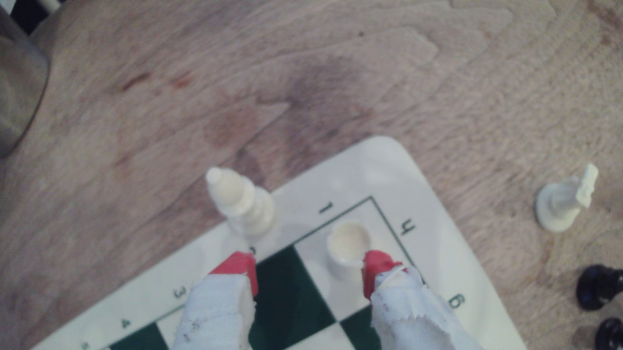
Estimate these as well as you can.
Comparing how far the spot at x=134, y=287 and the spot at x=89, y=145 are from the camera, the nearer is the spot at x=134, y=287.
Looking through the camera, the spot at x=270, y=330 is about 15 cm away.
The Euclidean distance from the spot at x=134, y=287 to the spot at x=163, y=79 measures 12 cm.
